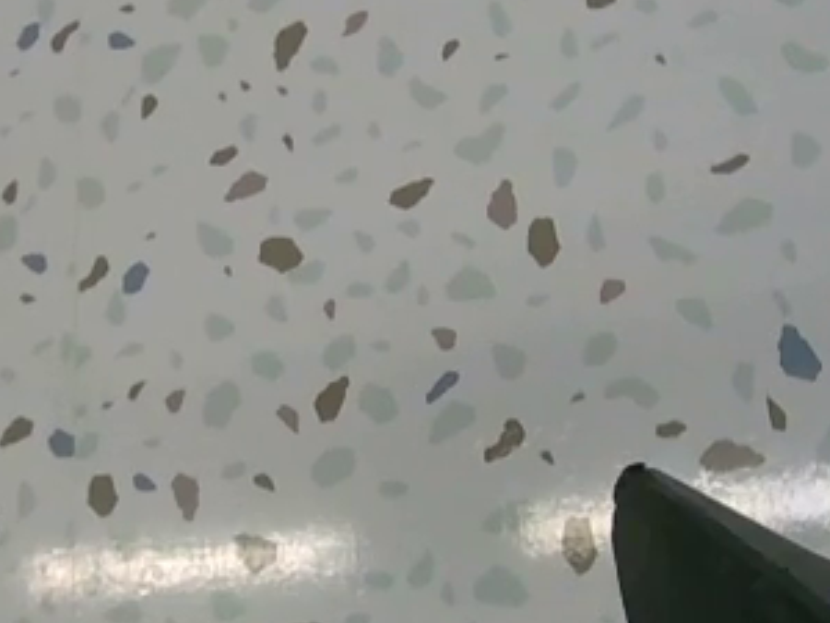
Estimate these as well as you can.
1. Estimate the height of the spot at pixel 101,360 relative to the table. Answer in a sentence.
Measured up from the table, the spot at pixel 101,360 is at 0.0 centimeters.
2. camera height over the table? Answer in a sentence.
The camera is 41.0 centimeters above the table.
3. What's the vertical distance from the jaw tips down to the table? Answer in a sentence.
To bring its tips level with the table, the hand must descend 27.1 centimeters.
